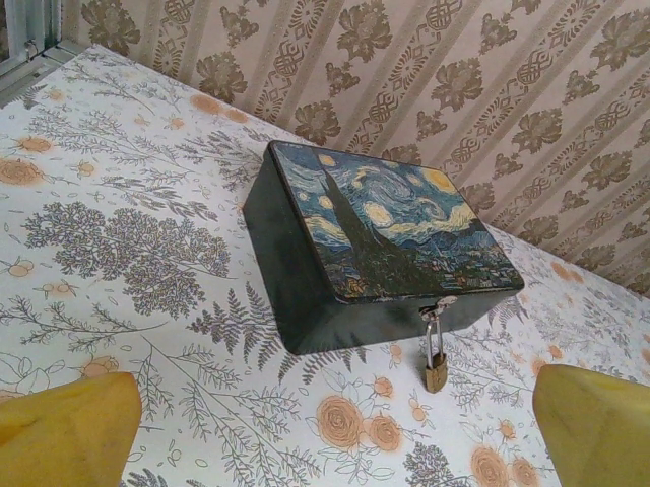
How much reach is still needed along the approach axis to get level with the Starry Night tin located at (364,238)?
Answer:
Around 230mm forward.
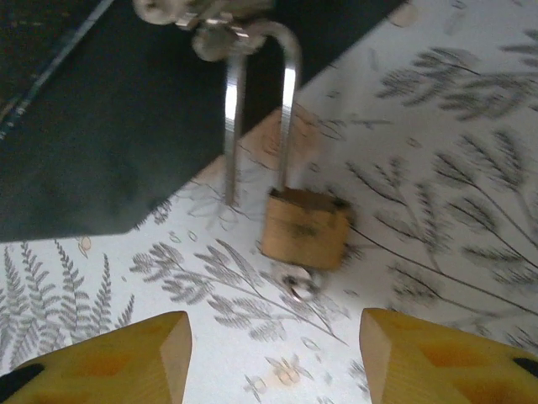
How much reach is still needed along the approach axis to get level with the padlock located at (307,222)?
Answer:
Around 31mm forward.
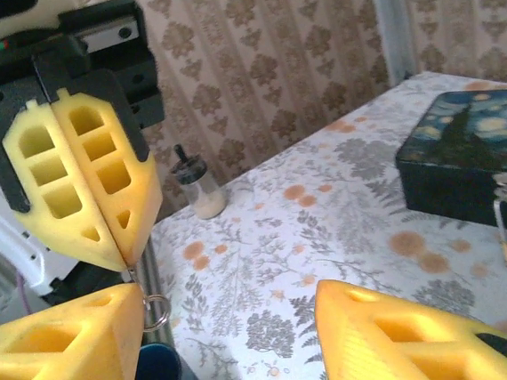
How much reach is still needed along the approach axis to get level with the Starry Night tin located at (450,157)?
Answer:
Around 299mm forward.
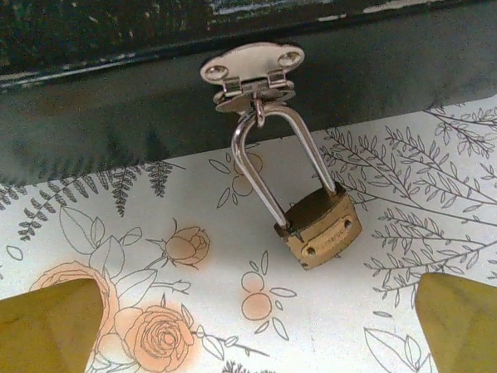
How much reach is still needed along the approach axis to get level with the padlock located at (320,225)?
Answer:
Around 28mm forward.
